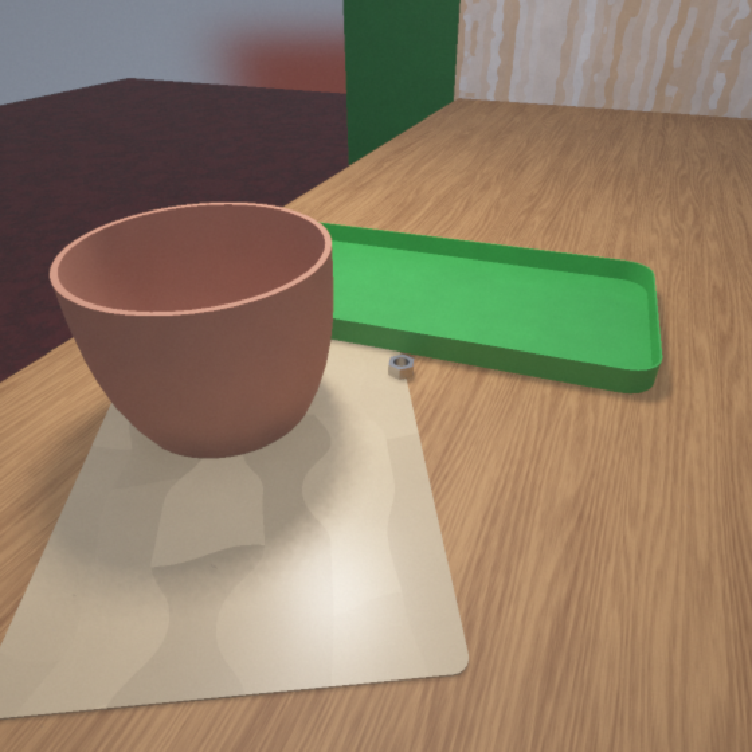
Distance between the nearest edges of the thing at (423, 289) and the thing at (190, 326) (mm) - 31 millimetres
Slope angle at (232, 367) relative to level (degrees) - 86 degrees
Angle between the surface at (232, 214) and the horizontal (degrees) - 90 degrees
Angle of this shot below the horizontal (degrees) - 36 degrees
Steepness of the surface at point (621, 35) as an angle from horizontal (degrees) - 90 degrees
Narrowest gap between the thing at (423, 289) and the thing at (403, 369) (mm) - 17 millimetres
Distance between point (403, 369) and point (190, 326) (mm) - 192 millimetres
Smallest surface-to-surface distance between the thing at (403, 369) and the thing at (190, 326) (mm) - 54 millimetres
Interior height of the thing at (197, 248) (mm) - 120 millimetres
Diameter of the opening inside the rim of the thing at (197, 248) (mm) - 161 millimetres
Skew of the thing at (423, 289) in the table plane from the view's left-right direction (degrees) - 19 degrees
